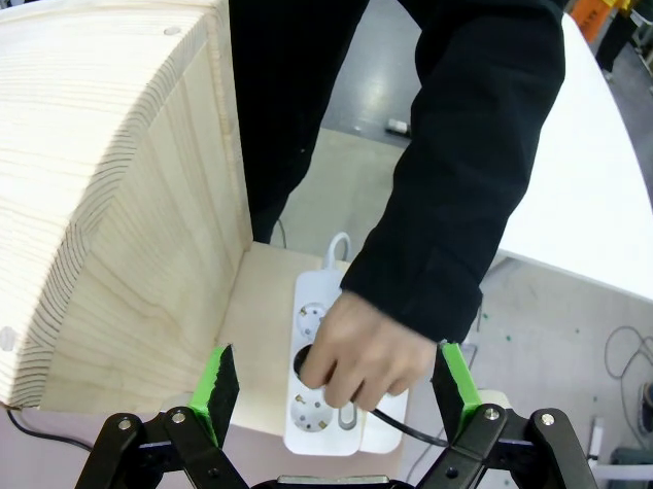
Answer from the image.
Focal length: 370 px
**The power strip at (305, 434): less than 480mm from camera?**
yep

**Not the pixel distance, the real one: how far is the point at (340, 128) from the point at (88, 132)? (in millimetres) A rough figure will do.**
roughly 1720mm

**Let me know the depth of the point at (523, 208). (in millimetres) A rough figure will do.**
The camera is 580mm from the point at (523, 208).

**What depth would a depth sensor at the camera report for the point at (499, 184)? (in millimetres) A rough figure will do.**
The point at (499, 184) sits about 228mm away.

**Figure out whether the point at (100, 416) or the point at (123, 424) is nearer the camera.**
It's the point at (123, 424).

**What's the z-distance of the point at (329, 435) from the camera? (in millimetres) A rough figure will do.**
Around 307mm.

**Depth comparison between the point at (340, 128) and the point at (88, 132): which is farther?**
The point at (340, 128) is more distant.

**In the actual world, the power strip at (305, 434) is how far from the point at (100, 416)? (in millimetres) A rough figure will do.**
257mm or so.

